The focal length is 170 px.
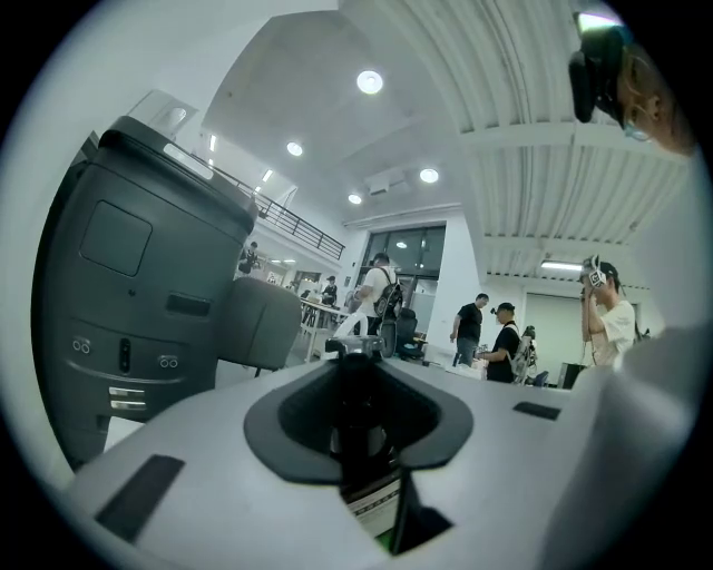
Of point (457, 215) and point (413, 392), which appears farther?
point (457, 215)

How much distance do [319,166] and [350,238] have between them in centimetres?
313.7

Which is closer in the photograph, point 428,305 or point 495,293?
point 495,293

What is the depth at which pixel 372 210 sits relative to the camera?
6083 millimetres

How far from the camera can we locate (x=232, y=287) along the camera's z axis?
563 mm

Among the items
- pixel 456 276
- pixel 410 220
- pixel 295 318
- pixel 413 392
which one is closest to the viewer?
pixel 413 392

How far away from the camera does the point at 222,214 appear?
0.360 m

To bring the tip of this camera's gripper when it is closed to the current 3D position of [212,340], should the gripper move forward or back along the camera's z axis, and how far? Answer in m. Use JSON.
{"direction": "forward", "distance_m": 0.282}

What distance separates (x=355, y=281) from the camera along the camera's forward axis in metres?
6.425

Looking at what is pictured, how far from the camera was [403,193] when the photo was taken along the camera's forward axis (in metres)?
4.915

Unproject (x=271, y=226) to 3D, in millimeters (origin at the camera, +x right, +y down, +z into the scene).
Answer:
(-2670, -1723, 4987)

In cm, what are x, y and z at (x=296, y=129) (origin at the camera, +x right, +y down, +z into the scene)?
(-150.2, -397.5, 342.4)

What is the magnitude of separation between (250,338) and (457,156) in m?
2.040

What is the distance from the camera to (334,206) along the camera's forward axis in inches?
248.57

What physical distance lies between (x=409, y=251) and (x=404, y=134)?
140.75 inches

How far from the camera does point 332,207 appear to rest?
247.60 inches

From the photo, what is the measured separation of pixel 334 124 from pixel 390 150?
60.56 inches

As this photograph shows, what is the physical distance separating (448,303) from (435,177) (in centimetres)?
340.3

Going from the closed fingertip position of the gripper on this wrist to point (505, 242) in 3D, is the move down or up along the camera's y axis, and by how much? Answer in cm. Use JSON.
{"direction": "up", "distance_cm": 68.9}

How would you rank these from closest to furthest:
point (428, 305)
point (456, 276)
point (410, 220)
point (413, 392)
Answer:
point (413, 392) < point (456, 276) < point (428, 305) < point (410, 220)

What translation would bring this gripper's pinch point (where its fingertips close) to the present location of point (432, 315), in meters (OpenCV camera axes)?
(2.109, 0.915, 4.093)

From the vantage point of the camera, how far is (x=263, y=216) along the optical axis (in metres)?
4.775

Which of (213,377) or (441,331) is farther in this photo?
(441,331)

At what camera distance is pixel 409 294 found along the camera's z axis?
5.144m

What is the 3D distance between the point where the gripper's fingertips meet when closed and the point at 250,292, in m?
0.650

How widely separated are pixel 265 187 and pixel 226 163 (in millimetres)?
1464

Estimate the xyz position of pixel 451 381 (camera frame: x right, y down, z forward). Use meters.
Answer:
(0.045, 0.047, 0.063)
